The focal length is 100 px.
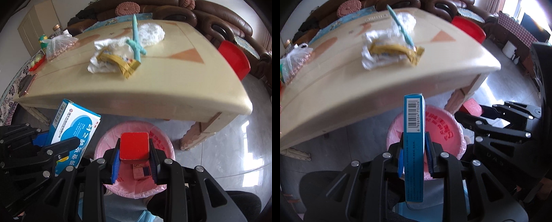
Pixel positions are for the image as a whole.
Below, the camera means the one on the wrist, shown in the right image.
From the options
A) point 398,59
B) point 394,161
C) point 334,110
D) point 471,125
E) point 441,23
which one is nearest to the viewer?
point 394,161

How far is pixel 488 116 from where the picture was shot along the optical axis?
131 mm

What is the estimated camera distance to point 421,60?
207 millimetres

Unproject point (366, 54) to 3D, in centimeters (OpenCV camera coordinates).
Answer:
(-9.8, -11.1, 17.0)

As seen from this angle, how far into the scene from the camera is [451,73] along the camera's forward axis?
0.676ft

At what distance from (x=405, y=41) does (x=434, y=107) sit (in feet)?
0.814

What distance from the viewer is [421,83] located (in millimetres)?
200

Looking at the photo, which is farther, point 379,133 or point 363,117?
point 379,133

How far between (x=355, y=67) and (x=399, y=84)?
12.0 centimetres

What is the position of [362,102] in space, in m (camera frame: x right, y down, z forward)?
(-0.099, -0.015, 0.175)

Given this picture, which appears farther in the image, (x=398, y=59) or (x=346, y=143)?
(x=346, y=143)

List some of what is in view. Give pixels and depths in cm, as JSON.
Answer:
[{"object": "blue box", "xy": [414, 136], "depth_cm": 9.2}]

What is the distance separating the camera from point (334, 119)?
174mm

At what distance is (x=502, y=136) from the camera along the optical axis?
72 millimetres

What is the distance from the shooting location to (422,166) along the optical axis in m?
0.086

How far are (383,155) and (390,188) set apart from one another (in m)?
0.327

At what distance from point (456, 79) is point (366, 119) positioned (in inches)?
23.36

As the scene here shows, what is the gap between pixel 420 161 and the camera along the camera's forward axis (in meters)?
0.087
